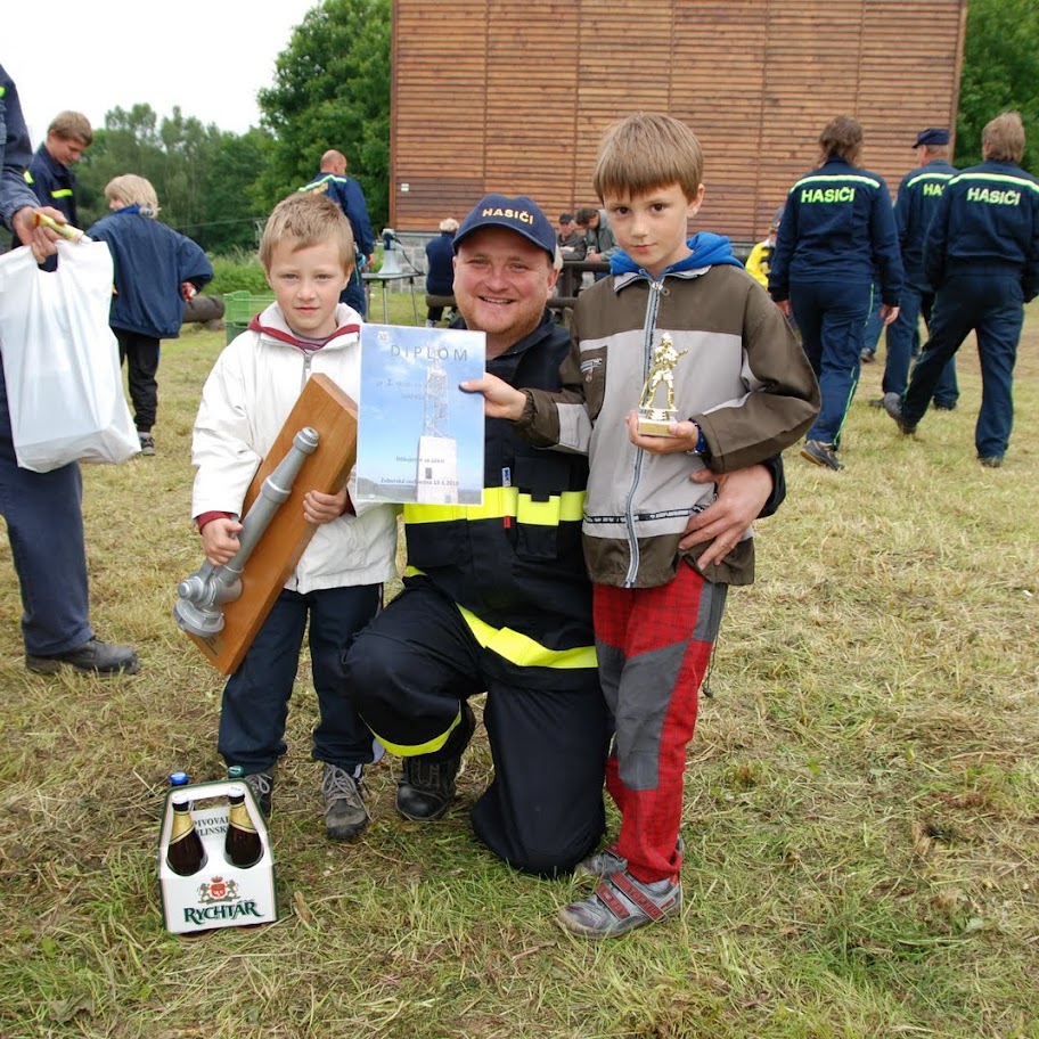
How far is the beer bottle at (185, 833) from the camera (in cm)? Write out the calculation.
Edges: (172, 802), (194, 874)
Real size: about 16.3 cm
Apparent size = sqrt((194 - 172)^2 + (874 - 802)^2) = 75 px
Focal length: about 1010 px
Distance from the camera = focal length * real size / apparent size = 1010 * 16.3 / 75 = 219.5 cm
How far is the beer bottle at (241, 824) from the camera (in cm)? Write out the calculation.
Edges: (242, 790), (241, 868)
Real size: about 17.2 cm
Apparent size = sqrt((242 - 241)^2 + (868 - 790)^2) = 78 px
Distance from the camera = focal length * real size / apparent size = 1010 * 17.2 / 78 = 222.7 cm
